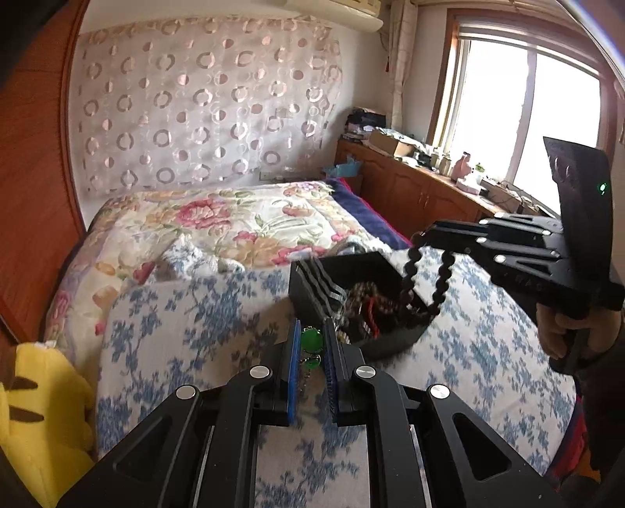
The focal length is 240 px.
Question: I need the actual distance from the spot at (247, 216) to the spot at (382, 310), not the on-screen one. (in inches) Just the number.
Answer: 36.2

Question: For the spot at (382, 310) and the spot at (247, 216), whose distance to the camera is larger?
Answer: spot at (247, 216)

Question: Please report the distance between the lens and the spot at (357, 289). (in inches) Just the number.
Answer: 12.4

